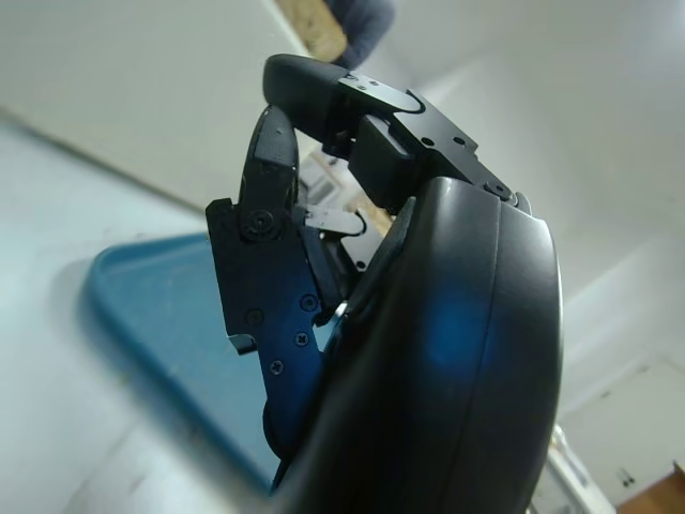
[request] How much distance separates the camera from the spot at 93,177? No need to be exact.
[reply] 21 cm
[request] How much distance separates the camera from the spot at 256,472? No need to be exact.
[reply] 15 cm
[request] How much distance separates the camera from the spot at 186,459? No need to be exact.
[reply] 13 cm
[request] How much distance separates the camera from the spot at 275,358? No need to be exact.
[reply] 7 cm
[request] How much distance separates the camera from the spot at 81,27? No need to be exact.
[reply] 16 cm
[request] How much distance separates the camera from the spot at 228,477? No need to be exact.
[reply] 14 cm
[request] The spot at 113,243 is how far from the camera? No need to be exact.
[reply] 19 cm
